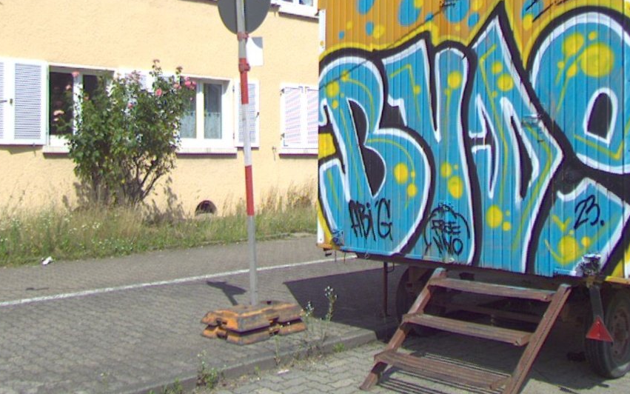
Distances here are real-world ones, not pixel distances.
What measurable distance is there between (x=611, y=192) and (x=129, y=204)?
8.12m

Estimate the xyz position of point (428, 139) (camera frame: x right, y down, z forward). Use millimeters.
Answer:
(784, -394, 5322)

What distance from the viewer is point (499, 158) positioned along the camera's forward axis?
494 centimetres

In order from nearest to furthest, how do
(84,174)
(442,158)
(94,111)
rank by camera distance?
1. (442,158)
2. (94,111)
3. (84,174)

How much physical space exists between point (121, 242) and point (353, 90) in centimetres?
504

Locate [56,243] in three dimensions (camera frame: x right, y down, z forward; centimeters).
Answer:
(-332, 59, 918)

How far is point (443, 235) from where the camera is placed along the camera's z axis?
5193mm

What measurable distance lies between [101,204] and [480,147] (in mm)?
8627

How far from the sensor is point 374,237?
5710 millimetres

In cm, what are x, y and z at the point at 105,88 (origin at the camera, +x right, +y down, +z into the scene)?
(-320, -159, 1085)

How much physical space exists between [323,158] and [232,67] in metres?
8.77

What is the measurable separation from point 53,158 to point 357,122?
751 cm

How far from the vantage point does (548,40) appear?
4.71 metres

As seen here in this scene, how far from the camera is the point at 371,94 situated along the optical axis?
5666mm

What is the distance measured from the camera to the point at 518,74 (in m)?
4.86

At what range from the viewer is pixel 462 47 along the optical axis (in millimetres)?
5110

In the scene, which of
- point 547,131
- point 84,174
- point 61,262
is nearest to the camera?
point 547,131

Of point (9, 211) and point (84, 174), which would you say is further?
point (84, 174)

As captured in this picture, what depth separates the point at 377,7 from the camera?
5597 millimetres

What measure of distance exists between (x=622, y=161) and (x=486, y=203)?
859mm

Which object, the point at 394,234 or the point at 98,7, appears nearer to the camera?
the point at 394,234

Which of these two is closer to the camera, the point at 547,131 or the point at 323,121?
the point at 547,131

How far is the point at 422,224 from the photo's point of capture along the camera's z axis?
5388 millimetres
